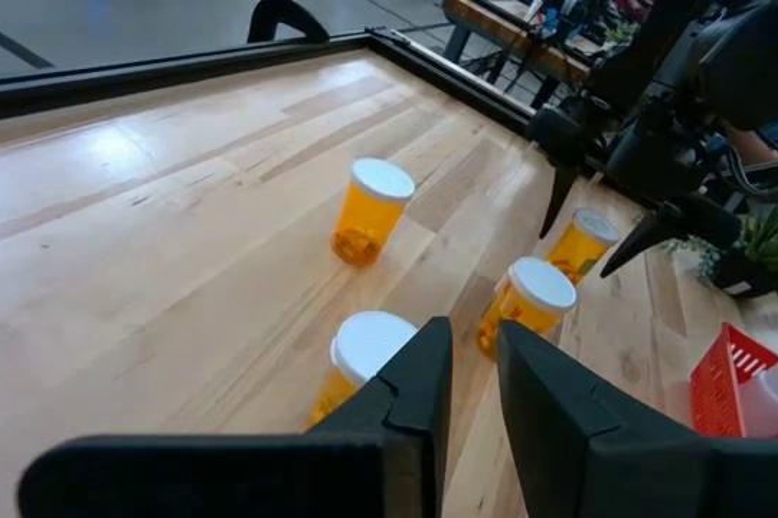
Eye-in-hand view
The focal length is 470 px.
**Question:** Starting from the current fingertip position, how should the arm move in the gripper frame to reach the basket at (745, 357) (centimeters)? No need to be exact. Use a full sentence.
**Answer:** From the current fingertip position, the basket is reached by moving 25 cm to the right, 15 cm down and 25 cm forward.

